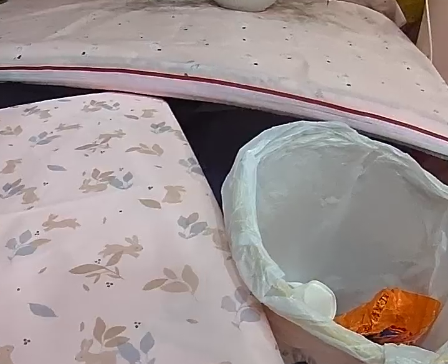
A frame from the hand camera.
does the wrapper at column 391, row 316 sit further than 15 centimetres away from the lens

yes

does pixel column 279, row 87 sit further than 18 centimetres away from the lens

yes

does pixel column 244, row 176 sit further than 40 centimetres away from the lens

no

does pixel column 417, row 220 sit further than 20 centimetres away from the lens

yes

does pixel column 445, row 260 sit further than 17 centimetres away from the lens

yes

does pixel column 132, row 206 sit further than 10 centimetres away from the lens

yes

